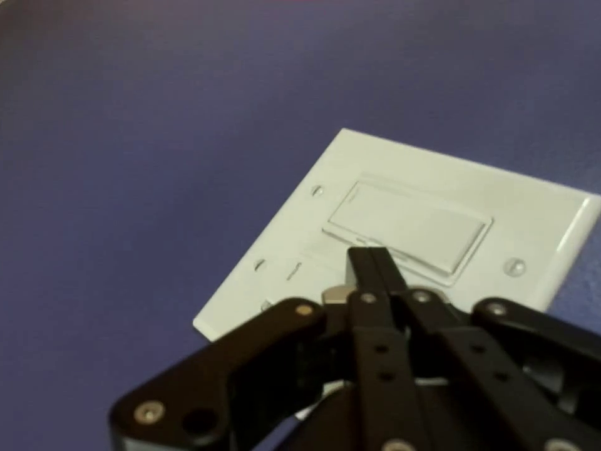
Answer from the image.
<question>Checking: how far is the surface at (66, 324) from my camera right now (cm)?</question>
<answer>about 25.0 cm</answer>
<question>The long white switch paddle at (409, 226) — depth (cm)?</question>
<answer>about 19.5 cm</answer>
<question>How far off is the white switch plate at (534, 207) from whoever took this picture (cm)?</question>
<answer>about 17.7 cm</answer>
<question>Depth-wise, the surface at (374, 82) or the surface at (261, 62): which comes first?</question>
<answer>the surface at (374, 82)</answer>
<question>closer to camera: the surface at (367, 379) or the surface at (558, 44)?</question>
<answer>the surface at (367, 379)</answer>
